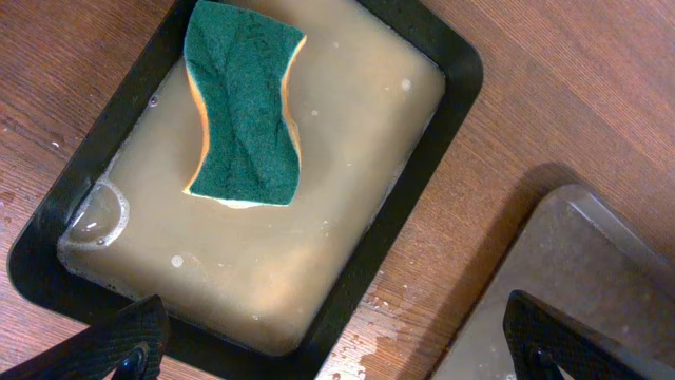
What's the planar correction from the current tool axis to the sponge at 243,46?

5.5 centimeters left and 6.0 centimeters up.

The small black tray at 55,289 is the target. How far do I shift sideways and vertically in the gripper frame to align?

16.1 centimeters left and 6.4 centimeters down.

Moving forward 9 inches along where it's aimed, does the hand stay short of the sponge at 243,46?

No.

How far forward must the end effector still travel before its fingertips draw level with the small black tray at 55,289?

7.8 centimeters.

